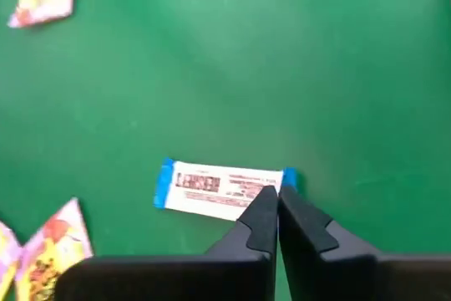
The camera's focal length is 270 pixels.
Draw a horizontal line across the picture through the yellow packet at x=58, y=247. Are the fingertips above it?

Yes

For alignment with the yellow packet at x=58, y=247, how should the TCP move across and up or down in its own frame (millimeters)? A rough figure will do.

Left by 148 millimeters, down by 75 millimeters

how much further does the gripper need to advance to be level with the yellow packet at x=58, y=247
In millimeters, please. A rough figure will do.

About 58 millimeters

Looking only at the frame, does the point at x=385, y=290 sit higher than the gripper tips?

No

